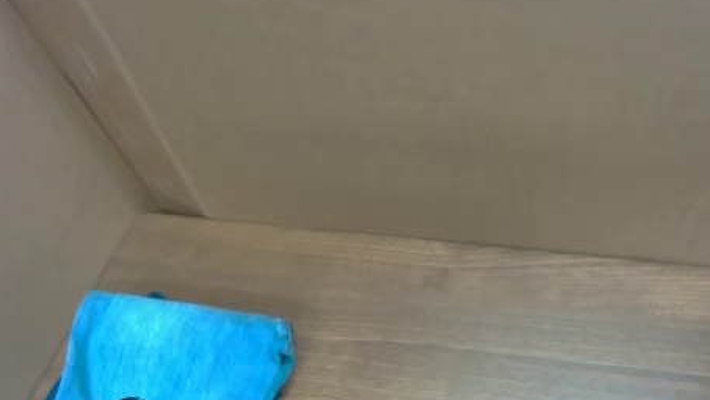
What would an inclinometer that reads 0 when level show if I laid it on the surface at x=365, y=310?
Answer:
0°
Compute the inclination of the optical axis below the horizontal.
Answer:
48°
